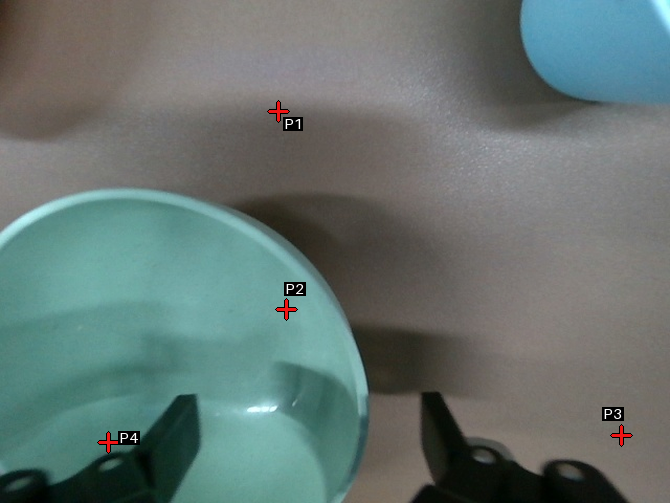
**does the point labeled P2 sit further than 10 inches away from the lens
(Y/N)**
N

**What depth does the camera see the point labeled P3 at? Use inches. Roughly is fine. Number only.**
7

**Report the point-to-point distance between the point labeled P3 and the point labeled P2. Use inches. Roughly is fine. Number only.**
6

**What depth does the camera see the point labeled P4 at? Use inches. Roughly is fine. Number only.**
7

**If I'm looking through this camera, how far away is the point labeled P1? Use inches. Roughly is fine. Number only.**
6

